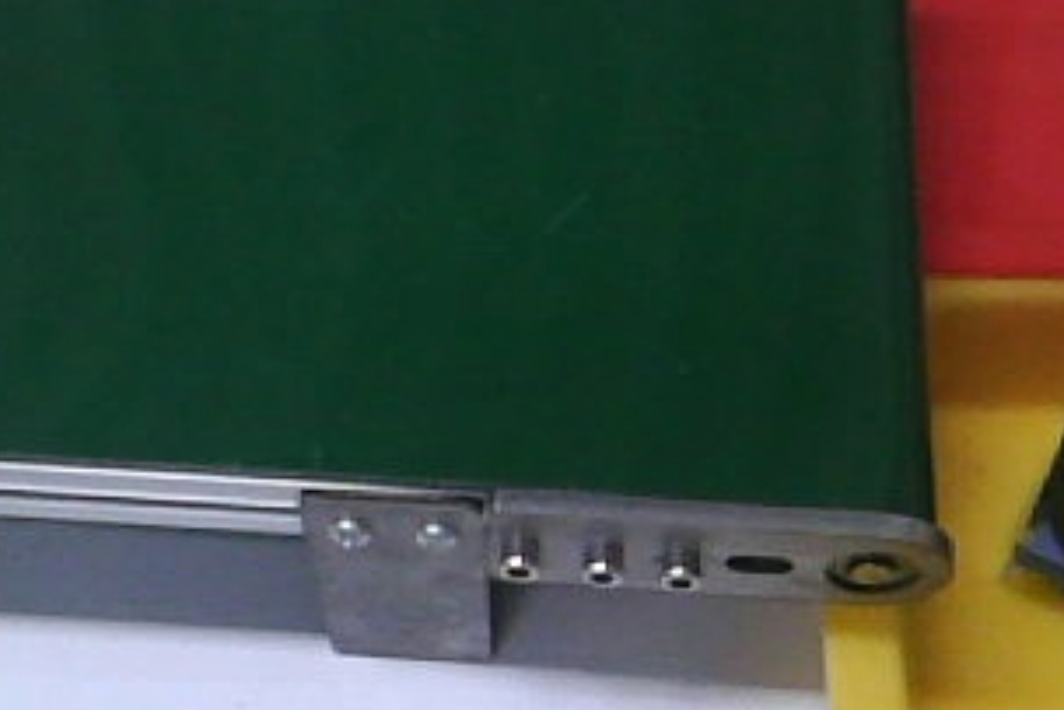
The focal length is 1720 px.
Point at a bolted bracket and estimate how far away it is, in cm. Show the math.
Position in the image: (397, 557)
Edge pixels: (320, 577), (484, 577)
Size in pixels = 484 - 320 = 164 px
Actual size: about 3.2 cm
Distance from the camera = focal length * actual size / size in pixels = 1720 * 3.2 / 164 = 33.6 cm
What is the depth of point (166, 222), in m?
0.34
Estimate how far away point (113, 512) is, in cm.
31.7
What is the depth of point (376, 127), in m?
0.34
